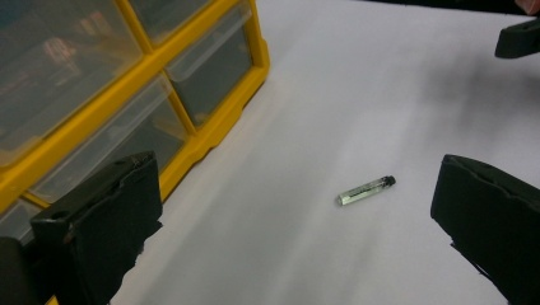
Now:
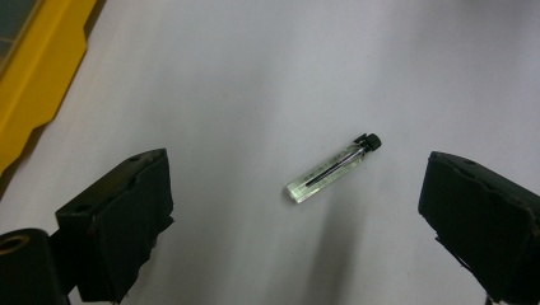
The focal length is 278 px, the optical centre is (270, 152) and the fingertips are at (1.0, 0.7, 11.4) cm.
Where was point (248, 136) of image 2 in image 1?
[321, 168]
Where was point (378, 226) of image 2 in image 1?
[390, 227]
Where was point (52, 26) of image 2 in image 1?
[234, 102]
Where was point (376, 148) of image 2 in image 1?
[392, 183]
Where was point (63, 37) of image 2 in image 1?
[235, 108]
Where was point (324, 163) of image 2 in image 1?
[362, 186]
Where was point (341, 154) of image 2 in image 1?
[371, 183]
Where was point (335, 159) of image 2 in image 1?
[367, 185]
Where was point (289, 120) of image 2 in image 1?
[345, 163]
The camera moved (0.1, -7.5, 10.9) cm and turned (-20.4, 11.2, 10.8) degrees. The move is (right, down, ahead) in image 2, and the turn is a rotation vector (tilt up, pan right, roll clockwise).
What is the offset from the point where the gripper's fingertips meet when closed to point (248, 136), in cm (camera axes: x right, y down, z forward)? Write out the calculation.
Match in image 1: (321, 168)
Lens distortion: small
Corrected for the turn = (321, 168) rotated by (20.4, -11.2, -10.8) degrees = (259, 62)
Shift in y = 62 - 136 = -74 px
Pixels from centre = 62 - 152 = -90 px
Depth = (focal length * move down - pixels from centre * move ahead) / shift = (278 * (-7.5) - (-90) * 10.9) / (-74) = (-2085 - (-981)) / (-74) = -1104 / (-74) = 14.9 cm
Right of the camera = (x - centre x) * depth / focal length = (248 - 270) * 14.9 / 278 = -1.2 cm
Down from the camera = (y - centre y) * depth / focal length = (136 - 152) * 14.9 / 278 = -0.9 cm
Offset = (right, down, depth) - fingertips = (-1.2, -0.9, 14.9) - (1.0, 0.7, 11.4) = (-2.2, -1.6, 3.5) cm
Between the fingers? no
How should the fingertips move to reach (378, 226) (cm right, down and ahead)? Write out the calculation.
Match in image 1: (390, 227)
Lens distortion: small
Corrected for the turn = (390, 227) rotated by (20.4, -11.2, -10.8) degrees = (330, 108)
Shift in y = 108 - 226 = -118 px
Pixels from centre = 108 - 152 = -44 px
Depth = (focal length * move down - pixels from centre * move ahead) / shift = (278 * (-7.5) - (-44) * 10.9) / (-118) = (-2085 - (-479.6)) / (-118) = -1605.4 / (-118) = 13.6 cm
Right of the camera = (x - centre x) * depth / focal length = (378 - 270) * 13.6 / 278 = 5.3 cm
Down from the camera = (y - centre y) * depth / focal length = (226 - 152) * 13.6 / 278 = 3.6 cm
Offset = (right, down, depth) - fingertips = (5.3, 3.6, 13.6) - (1.0, 0.7, 11.4) = (4.3, 2.9, 2.2) cm
Between the fingers? no
